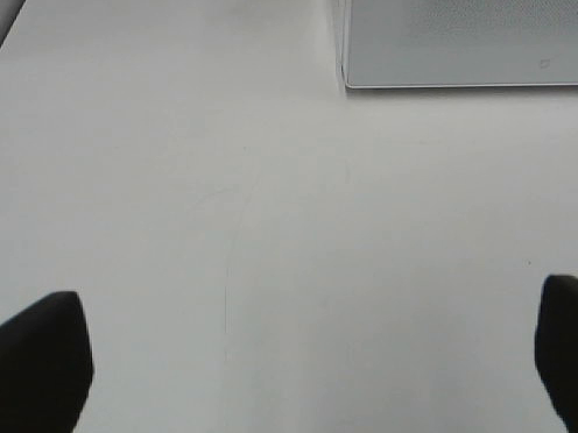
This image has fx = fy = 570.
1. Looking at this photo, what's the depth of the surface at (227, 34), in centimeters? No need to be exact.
Maybe 61 centimeters.
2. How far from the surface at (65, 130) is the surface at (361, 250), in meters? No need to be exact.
approx 0.29 meters
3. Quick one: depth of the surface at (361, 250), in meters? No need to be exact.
0.43 meters, roughly.
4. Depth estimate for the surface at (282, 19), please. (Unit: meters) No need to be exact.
About 0.63 meters from the camera.
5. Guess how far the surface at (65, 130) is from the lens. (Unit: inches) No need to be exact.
21 inches, roughly.
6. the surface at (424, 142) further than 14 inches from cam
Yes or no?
Yes
